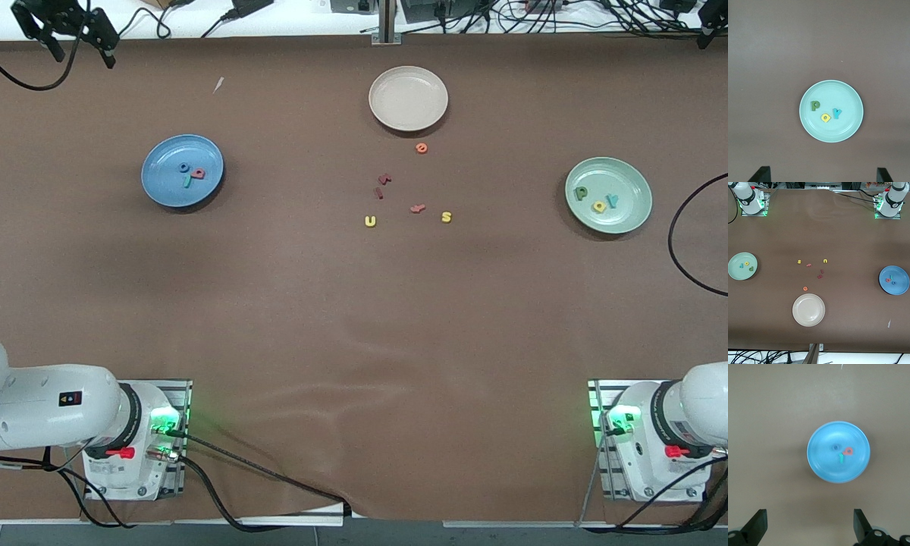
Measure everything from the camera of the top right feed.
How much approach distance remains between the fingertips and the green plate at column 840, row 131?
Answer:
420 mm
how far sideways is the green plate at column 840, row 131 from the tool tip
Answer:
Right by 27 mm
